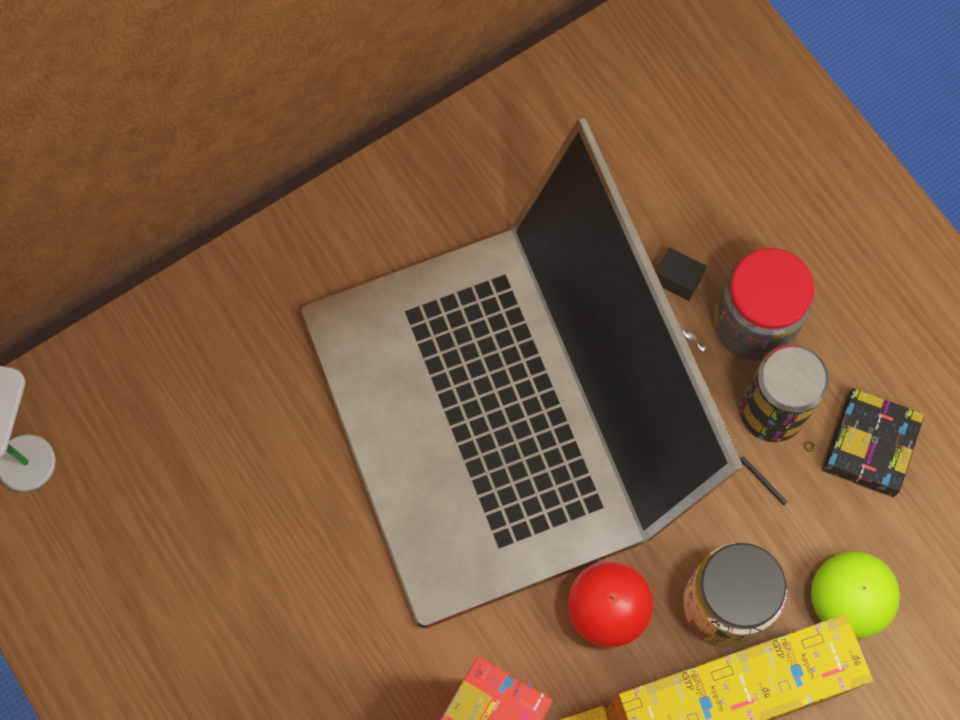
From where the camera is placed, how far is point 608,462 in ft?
5.011

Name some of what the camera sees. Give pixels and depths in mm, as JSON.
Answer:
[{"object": "box", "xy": [756, 680], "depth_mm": 1310}, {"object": "jar", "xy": [735, 594], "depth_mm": 1383}]

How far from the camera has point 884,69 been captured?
2.647 meters

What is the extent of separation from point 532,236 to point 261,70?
0.316 meters

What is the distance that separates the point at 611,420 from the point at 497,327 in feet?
0.522

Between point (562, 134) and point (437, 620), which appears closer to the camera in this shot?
point (437, 620)

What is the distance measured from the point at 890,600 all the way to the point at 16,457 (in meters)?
0.846

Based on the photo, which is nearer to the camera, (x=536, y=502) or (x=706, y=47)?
(x=536, y=502)

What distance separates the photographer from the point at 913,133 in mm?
2611

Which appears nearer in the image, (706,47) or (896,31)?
(706,47)

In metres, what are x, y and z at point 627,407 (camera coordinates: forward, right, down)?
(1.464, 0.140, 0.045)

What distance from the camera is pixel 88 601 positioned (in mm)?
1504

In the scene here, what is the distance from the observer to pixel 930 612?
4.894ft

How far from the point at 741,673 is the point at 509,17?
75.6 cm

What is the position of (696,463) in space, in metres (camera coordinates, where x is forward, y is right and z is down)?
(1.371, 0.192, 0.092)

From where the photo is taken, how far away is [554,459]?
1.528 meters

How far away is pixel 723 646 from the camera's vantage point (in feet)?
4.869

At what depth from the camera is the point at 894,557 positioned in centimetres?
150.8
